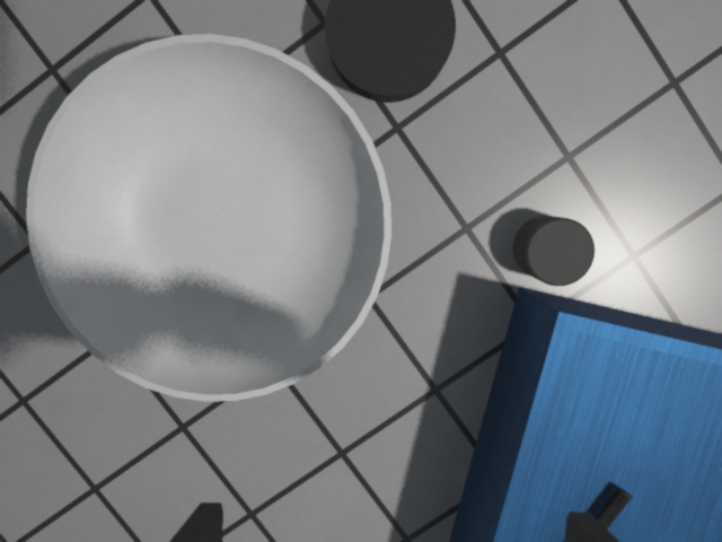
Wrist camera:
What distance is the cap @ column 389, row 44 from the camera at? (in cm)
Maybe 24.6 cm.
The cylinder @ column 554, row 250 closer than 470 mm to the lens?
yes
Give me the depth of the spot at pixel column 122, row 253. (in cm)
Looks like 27.1 cm.
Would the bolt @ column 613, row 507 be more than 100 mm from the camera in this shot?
yes
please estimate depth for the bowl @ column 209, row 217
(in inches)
10.8 in from the camera.
